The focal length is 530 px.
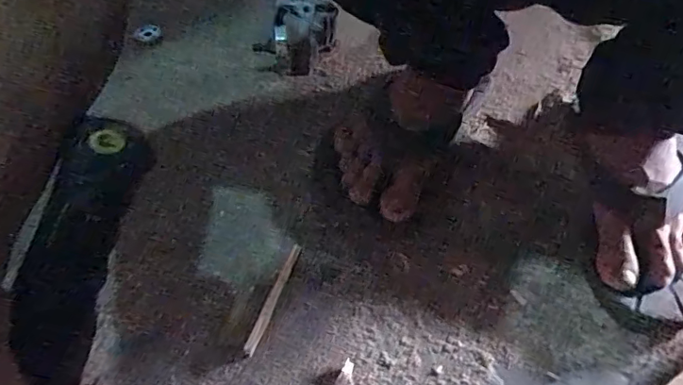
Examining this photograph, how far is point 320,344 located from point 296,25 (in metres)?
0.322

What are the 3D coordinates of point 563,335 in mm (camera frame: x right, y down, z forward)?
(171, 110, 405)

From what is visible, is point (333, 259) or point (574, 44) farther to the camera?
point (574, 44)

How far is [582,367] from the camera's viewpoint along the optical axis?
0.391 m

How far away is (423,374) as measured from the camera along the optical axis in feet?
1.252

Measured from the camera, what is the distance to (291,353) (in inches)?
15.21

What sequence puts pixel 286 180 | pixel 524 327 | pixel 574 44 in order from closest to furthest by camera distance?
1. pixel 524 327
2. pixel 286 180
3. pixel 574 44

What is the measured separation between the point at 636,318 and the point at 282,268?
11.12 inches

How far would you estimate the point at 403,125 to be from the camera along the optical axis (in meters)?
0.474

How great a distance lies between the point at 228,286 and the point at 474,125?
29.6 cm

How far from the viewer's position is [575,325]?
0.412 m

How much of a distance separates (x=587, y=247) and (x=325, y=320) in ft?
0.749

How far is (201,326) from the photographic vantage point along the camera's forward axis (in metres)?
0.394

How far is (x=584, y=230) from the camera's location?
44.9 centimetres

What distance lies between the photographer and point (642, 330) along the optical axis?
40.9 centimetres

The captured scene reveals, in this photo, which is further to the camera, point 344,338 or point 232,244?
point 232,244

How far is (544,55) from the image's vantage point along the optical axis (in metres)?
0.626

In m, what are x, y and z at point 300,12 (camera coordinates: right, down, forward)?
(-0.042, -0.184, 0.537)

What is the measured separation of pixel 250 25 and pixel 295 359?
1.752 ft

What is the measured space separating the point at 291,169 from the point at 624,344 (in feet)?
1.018

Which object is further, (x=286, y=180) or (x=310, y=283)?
(x=286, y=180)

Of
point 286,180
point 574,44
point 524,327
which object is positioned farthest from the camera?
point 574,44

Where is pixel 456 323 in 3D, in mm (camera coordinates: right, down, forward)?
(89, 102, 409)
